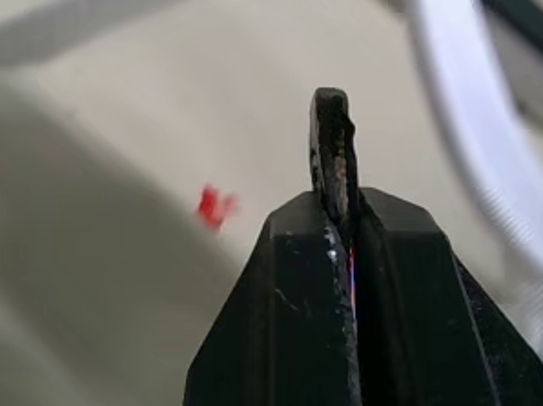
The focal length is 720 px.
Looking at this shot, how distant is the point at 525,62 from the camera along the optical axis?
1.080 ft

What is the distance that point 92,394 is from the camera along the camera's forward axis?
0.129m

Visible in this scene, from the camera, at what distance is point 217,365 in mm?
65

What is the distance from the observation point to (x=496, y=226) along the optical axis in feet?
0.352

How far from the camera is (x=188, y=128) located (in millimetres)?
197

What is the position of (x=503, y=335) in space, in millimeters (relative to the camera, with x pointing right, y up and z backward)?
(22, -13, -69)

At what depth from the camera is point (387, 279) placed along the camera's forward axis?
0.071 meters

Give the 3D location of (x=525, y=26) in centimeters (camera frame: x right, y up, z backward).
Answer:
(12.1, 8.4, -33.5)

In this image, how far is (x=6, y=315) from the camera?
0.427 ft

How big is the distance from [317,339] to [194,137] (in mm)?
137

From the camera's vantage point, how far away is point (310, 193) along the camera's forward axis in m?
0.093

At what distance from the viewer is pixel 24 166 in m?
0.157

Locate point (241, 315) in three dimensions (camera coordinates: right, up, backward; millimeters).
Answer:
(-3, -11, -69)

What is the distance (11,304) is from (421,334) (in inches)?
3.57
